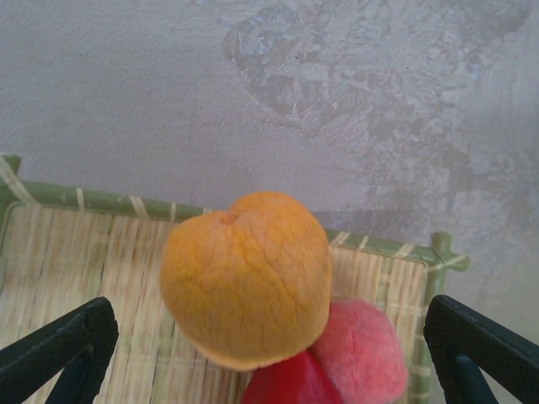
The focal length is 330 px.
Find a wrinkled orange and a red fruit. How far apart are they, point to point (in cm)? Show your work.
Wrinkled orange: pixel (246, 269), depth ≈ 9.9 cm
Red fruit: pixel (296, 380), depth ≈ 11.9 cm
Offset in the image plane ≈ 4.8 cm
Depth offset = 11.9 - 9.9 = 2.0 cm
Total distance = √(offset in the image plane² + depth offset²) = √(4.8² + 2.0²) = 5.2 cm
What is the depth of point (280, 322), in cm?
10.2
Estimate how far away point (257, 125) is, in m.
0.184
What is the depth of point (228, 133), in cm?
17.9
